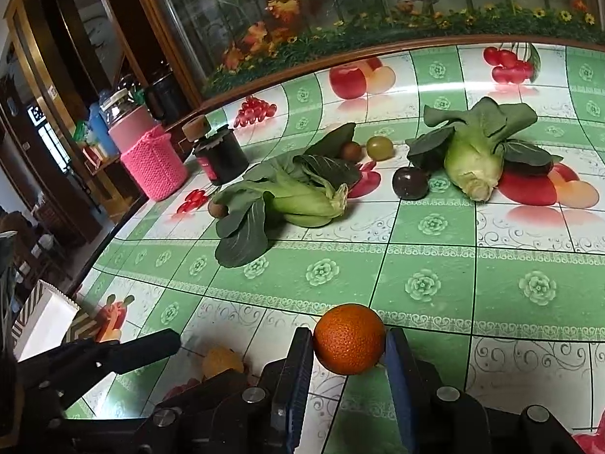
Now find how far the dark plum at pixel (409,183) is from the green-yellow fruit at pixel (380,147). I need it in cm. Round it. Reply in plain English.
Around 7 centimetres, point to point.
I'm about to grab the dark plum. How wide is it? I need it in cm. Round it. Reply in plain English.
Roughly 3 centimetres.
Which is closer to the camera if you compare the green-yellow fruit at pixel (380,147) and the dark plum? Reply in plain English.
Going with the dark plum.
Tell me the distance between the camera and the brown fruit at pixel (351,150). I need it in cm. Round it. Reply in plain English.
27 centimetres, roughly.
